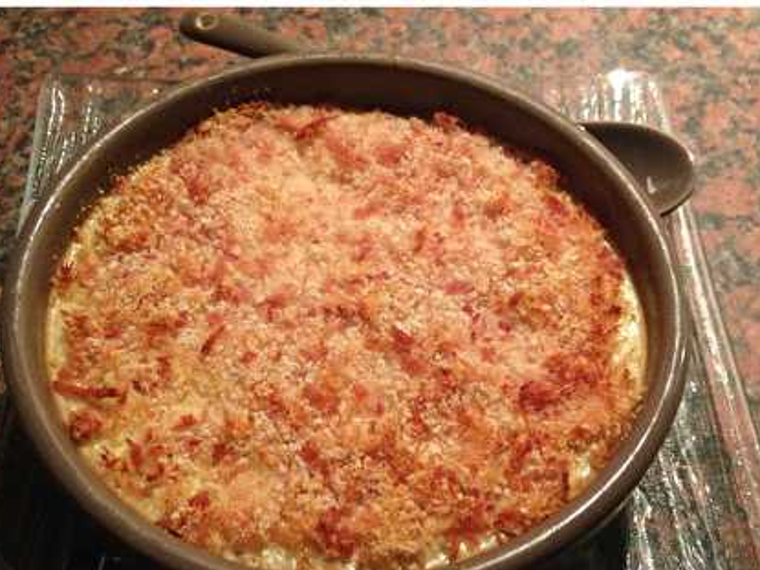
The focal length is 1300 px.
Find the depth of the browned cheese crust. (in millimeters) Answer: 515
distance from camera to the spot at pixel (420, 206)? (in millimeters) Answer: 555
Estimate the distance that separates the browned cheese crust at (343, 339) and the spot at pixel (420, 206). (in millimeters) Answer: 76
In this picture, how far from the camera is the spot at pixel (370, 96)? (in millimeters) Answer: 586
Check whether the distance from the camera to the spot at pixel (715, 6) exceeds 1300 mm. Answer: no
